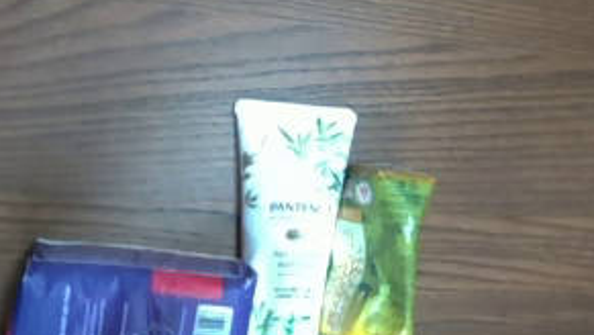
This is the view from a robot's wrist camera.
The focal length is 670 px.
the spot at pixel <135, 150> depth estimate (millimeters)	407
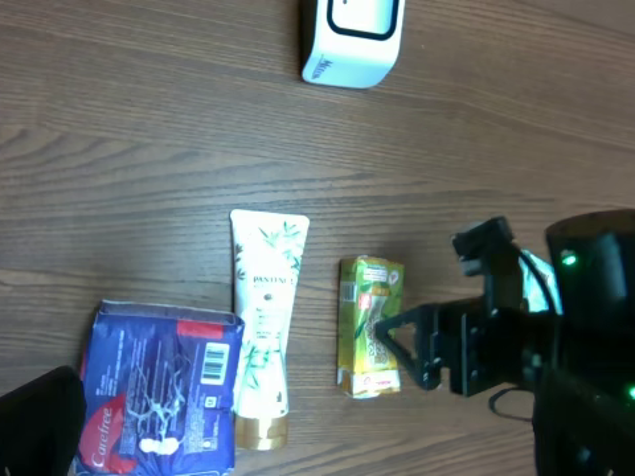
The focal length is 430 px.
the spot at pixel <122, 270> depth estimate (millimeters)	379
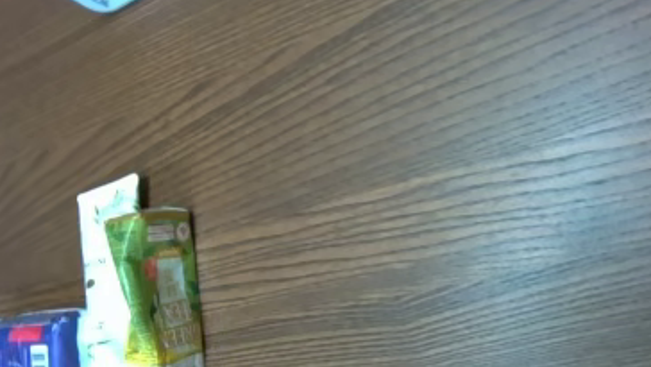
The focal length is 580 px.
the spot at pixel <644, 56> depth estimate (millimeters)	326
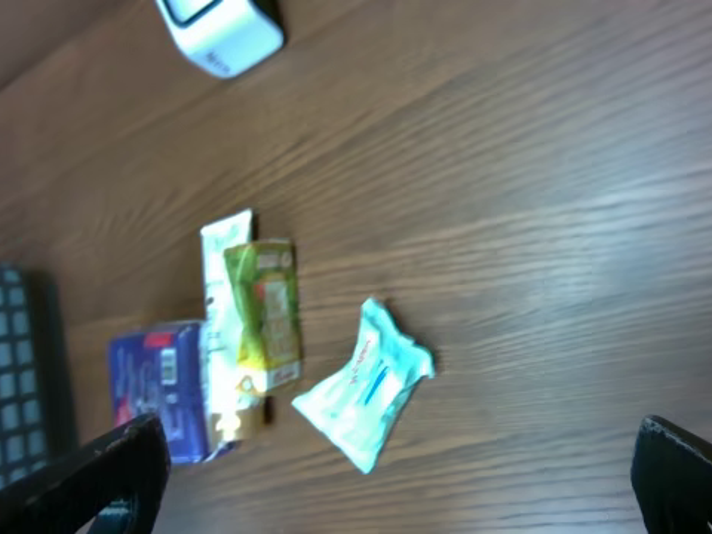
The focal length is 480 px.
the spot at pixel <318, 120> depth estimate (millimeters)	452
